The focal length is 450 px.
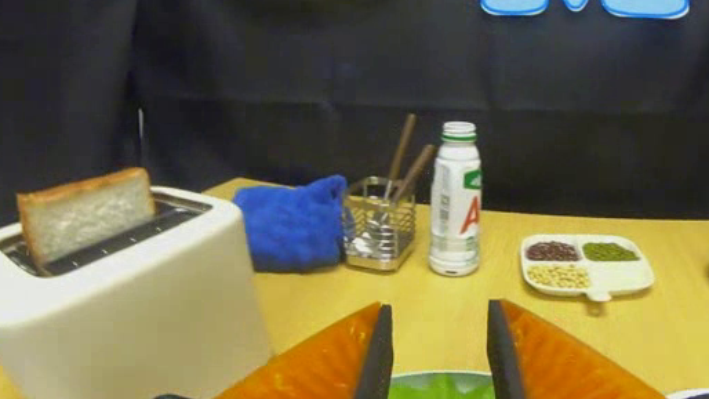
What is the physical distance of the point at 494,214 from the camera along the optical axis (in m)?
0.71

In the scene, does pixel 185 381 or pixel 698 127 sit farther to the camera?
pixel 698 127

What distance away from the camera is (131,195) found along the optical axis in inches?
11.56

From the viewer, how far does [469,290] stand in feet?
1.62

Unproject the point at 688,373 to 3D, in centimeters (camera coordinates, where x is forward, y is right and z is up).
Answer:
(28.7, 27.3, -19.2)

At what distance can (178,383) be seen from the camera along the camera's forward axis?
0.845 ft

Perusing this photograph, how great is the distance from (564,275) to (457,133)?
0.23 metres

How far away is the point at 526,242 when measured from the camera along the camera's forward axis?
0.57 meters

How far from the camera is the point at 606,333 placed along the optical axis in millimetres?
374

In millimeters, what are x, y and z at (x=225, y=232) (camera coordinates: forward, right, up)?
(293, -86, -27)

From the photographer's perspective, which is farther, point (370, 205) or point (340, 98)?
point (340, 98)

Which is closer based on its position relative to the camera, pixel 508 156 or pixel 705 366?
pixel 705 366

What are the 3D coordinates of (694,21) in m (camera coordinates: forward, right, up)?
(0.499, 0.520, 0.301)

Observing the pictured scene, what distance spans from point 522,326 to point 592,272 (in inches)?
16.22

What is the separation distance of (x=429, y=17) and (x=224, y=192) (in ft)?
1.72

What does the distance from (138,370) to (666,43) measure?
78.0 cm

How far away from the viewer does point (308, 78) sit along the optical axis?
802 mm

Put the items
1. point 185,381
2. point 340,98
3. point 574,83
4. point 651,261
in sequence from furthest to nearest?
point 340,98 > point 574,83 > point 651,261 > point 185,381

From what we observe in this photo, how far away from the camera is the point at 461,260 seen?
51.9cm

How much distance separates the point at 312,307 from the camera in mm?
470

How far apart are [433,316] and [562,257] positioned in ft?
0.65

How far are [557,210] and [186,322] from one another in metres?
0.63

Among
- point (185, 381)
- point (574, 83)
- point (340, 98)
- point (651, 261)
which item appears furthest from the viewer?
point (340, 98)
